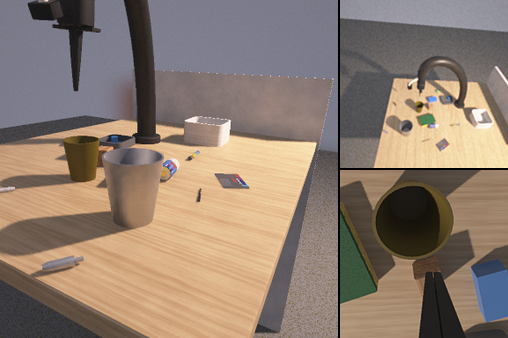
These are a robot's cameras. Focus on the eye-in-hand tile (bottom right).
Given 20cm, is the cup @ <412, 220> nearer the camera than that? Nope.
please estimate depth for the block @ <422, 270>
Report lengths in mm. 298mm.
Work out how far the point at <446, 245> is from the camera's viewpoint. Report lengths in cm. 31.5cm.
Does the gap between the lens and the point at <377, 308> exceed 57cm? Nope.
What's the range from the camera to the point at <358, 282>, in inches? 11.7in.
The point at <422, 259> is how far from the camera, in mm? 320mm.
